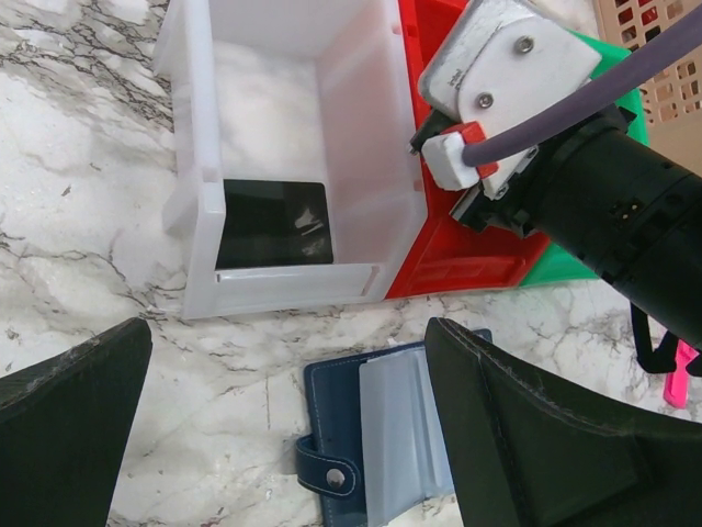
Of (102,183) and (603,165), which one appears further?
(102,183)

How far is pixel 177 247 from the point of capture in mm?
256

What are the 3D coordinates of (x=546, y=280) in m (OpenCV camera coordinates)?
(0.147, 0.013, 0.370)

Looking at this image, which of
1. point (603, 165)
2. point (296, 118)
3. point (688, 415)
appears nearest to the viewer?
point (603, 165)

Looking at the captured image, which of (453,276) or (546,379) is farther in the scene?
(453,276)

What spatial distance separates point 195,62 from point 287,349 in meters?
0.164

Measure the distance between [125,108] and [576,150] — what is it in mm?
229

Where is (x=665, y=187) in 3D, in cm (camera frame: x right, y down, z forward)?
(12.5, -3.1, 20.0)

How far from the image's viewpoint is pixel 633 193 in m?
0.203

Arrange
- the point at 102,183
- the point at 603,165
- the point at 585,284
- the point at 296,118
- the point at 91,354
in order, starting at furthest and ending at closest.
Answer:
1. the point at 585,284
2. the point at 296,118
3. the point at 102,183
4. the point at 603,165
5. the point at 91,354

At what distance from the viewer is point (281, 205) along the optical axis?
0.292 meters

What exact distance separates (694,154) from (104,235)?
1.693ft

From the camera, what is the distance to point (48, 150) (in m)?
0.228

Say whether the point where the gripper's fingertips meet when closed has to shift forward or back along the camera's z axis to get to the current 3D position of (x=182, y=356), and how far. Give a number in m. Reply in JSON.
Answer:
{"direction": "forward", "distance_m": 0.101}

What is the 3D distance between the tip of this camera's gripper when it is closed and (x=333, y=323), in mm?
157

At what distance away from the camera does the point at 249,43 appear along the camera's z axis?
296mm

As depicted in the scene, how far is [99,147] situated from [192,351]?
0.394ft

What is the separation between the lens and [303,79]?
12.47 inches

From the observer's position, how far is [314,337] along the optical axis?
0.294 metres

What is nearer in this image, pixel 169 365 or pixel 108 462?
pixel 108 462

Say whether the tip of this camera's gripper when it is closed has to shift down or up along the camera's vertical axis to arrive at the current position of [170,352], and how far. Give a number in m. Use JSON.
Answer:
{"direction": "down", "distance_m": 0.027}

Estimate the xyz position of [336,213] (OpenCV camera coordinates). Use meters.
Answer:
(-0.010, -0.033, 0.311)

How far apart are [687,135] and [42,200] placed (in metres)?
0.543

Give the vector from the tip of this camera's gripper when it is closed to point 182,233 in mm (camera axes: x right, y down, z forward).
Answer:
(-69, -36, 96)

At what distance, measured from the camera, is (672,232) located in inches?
7.66

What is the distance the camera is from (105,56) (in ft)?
0.824

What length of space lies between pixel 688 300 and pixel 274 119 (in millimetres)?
234
